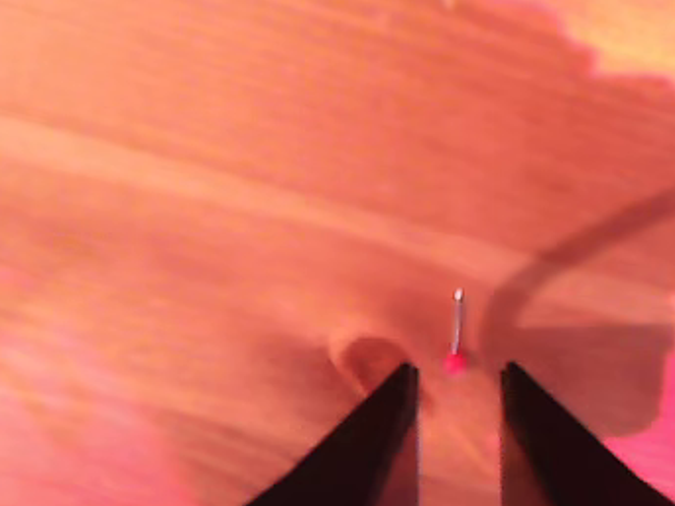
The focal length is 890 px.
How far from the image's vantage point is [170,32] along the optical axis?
0.434ft

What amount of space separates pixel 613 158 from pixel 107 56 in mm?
76

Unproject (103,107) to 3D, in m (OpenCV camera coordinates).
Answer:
(-0.035, -0.022, 0.139)

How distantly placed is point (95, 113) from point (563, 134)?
0.232ft

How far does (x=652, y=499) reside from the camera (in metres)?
0.090

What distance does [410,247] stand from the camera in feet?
0.461

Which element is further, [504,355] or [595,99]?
[504,355]

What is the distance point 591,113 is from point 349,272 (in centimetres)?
4.6

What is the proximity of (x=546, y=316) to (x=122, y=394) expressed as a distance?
0.075m

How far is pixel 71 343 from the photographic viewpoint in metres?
0.160

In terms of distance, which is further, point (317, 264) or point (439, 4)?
point (317, 264)

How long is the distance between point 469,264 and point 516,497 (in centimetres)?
4.0

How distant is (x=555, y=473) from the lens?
96mm

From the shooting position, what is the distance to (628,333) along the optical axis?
5.51 inches

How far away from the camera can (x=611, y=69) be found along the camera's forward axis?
0.122 meters

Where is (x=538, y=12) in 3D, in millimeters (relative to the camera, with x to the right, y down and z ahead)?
(28, -34, 121)

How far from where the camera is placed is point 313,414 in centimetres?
15.8

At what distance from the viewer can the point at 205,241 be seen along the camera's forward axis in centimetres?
14.6

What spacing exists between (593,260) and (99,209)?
0.079 m

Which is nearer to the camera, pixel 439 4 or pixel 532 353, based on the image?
pixel 439 4

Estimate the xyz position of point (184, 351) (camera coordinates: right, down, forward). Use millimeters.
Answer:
(-26, 17, 157)
